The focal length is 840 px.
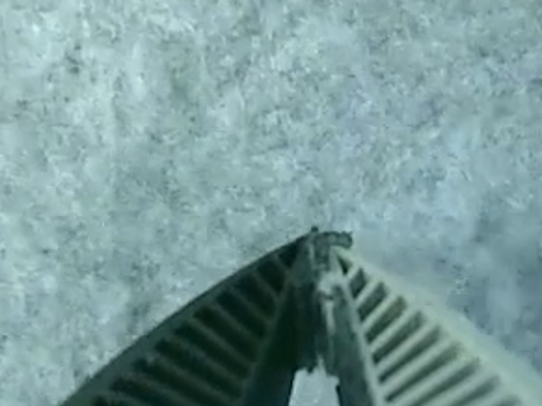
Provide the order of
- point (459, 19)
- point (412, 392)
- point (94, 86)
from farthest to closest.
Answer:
point (94, 86)
point (459, 19)
point (412, 392)

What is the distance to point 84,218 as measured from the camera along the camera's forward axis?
0.609 feet

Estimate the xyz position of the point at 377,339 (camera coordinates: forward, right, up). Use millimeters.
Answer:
(109, 14, -18)

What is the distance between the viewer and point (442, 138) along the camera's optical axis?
0.163 m

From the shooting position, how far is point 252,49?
0.542 ft

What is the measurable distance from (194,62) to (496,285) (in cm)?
7.6

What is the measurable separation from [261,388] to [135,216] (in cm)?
8.3

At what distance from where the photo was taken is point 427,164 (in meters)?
0.166

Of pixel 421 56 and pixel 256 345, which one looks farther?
pixel 421 56

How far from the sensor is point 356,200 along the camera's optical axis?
0.562 feet

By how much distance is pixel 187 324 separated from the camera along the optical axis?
0.113 m

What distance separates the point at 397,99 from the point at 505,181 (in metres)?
0.027

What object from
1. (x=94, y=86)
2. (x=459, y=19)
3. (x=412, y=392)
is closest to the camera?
(x=412, y=392)

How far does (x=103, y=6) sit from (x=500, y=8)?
0.078 m

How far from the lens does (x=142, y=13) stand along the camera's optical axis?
167 millimetres

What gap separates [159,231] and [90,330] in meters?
0.029

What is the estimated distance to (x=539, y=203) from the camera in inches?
6.43

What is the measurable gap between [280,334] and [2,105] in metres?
0.094

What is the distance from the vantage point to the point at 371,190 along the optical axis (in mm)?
170

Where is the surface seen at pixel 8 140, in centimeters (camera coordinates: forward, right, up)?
(18.3, -5.5, 1.3)

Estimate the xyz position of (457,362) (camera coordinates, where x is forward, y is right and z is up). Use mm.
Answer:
(101, 22, -19)

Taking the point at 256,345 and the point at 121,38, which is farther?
the point at 121,38
